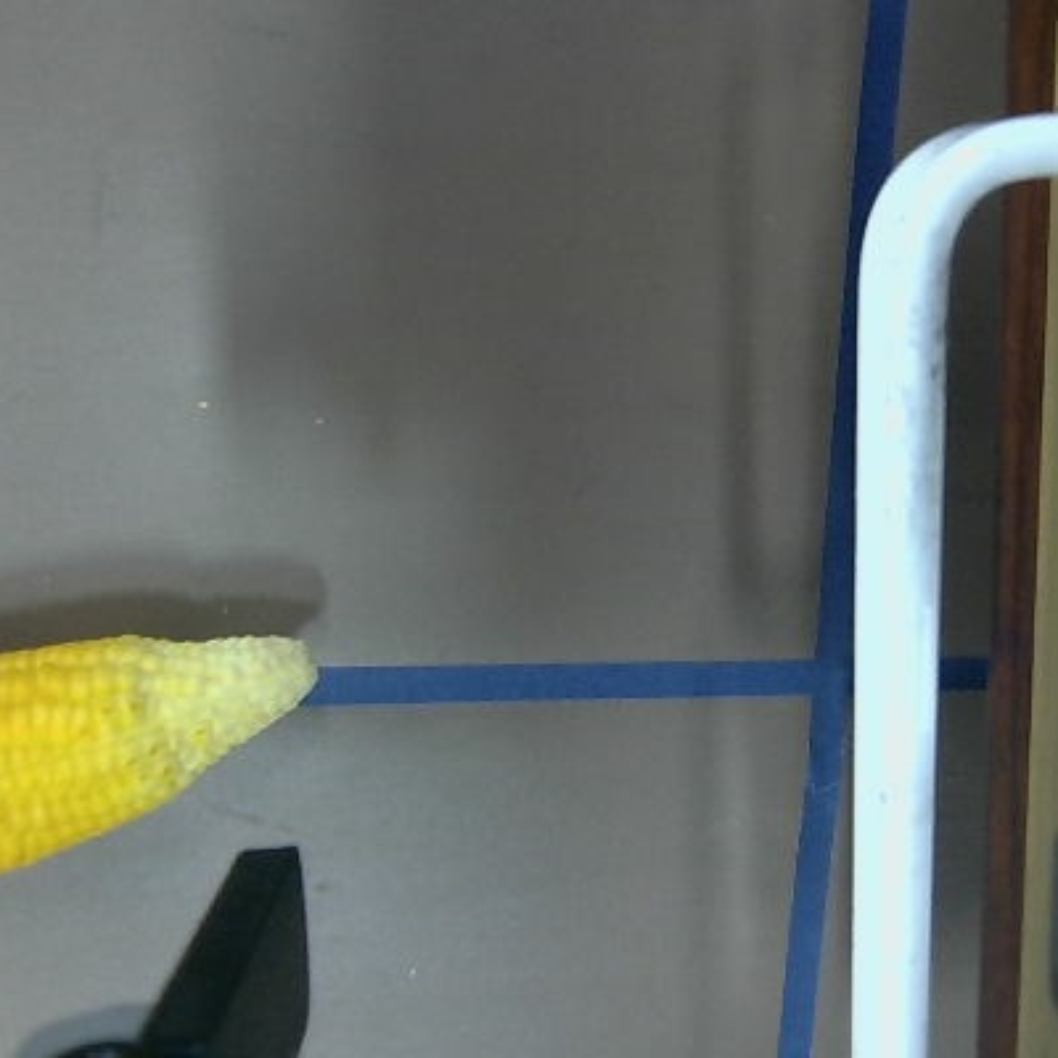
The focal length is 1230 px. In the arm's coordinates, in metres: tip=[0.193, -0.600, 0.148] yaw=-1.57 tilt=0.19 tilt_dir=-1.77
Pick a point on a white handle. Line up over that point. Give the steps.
White handle: pixel (921, 210)
Going straight down, the gripper lands at: (516, 575)
Error right in the picture ≈ 0.033 m
Error up in the picture ≈ 0.084 m
Picture right, in the arm's axes = (cos(yaw), sin(yaw)) = (cos(-1.57), sin(-1.57)) = (0.001, -1.000)
Picture up, in the arm's axes = (-sin(yaw), cos(yaw)) = (1.000, 0.001)
Move = error right × picture right + error up × picture up = 0.033 × (0.001, -1.000) + 0.084 × (1.000, 0.001) = (0.084, -0.033) m
Goal = tip + move = (0.193, -0.600) + (0.084, -0.033) = (0.277, -0.633) m
Distance to move = √(0.084² + (-0.033)²) = 0.090 m
Lined up before moving (within 0.02 m)? 0.090 ≥ 0.02, so no
